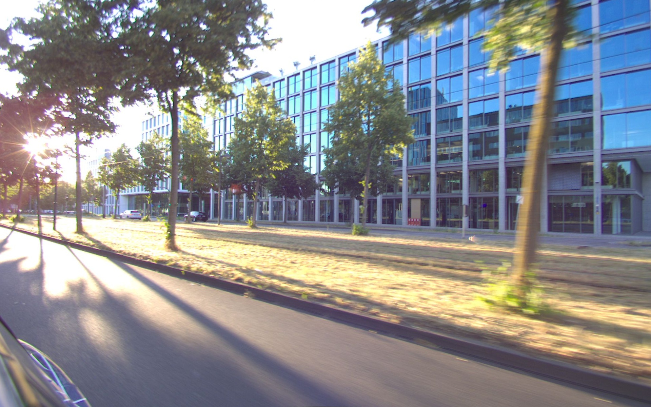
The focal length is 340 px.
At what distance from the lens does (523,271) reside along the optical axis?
7.76 m

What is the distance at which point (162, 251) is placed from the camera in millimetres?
10132

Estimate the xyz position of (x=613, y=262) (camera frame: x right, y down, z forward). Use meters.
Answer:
(8.13, 1.62, 9.38)

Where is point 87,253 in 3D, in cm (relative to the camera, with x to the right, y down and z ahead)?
(-764, 161, 1109)

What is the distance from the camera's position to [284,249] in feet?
38.8

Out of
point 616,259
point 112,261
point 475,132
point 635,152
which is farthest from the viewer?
point 475,132

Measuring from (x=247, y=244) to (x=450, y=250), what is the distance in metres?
7.71

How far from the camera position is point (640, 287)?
6188 mm

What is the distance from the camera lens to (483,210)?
38.5 metres

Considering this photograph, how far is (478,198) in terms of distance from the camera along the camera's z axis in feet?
128

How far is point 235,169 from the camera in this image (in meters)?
47.9

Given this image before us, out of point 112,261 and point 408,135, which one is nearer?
point 112,261

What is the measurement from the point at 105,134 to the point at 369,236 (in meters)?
14.0

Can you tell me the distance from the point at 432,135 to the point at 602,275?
35.3 m

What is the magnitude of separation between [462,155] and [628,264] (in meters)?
30.8

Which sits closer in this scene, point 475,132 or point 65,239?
point 65,239

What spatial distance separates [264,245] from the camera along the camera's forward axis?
42.7 ft

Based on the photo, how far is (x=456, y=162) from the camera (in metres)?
39.0

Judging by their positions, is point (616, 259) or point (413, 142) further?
point (413, 142)

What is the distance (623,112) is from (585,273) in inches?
1231

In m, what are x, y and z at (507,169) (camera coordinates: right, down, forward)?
(20.50, -3.57, 37.13)

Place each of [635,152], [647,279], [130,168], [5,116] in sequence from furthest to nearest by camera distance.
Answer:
[130,168]
[635,152]
[5,116]
[647,279]

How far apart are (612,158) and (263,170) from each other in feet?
102
